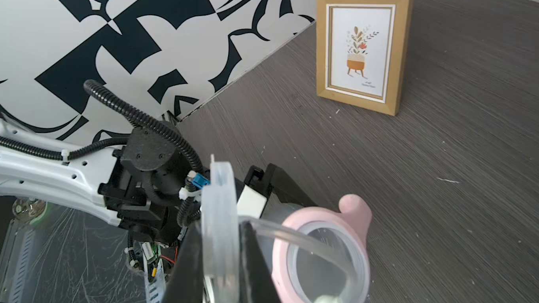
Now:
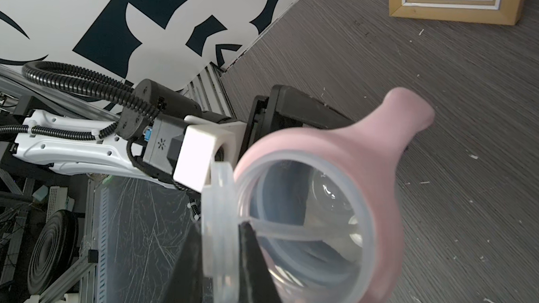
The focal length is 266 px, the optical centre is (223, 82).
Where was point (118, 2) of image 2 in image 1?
[92, 44]
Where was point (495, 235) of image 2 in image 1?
[377, 275]
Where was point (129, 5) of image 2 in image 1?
[102, 47]
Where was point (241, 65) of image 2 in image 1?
[196, 117]
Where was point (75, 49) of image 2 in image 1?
[37, 78]
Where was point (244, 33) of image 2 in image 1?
[202, 89]
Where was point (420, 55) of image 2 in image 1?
[336, 129]
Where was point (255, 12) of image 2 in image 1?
[214, 73]
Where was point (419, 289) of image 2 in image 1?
out of view
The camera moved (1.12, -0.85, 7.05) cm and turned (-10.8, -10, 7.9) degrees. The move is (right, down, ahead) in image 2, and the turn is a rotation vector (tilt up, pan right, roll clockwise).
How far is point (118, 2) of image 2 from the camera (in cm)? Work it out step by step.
Same point in image 1: (92, 44)
Lens distortion: small, but non-square pixels can throw off triangulation
Estimated depth ≈ 55.9 cm
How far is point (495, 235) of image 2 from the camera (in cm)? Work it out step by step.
Same point in image 1: (377, 275)
Lens distortion: small, but non-square pixels can throw off triangulation
Estimated depth ≈ 27.2 cm
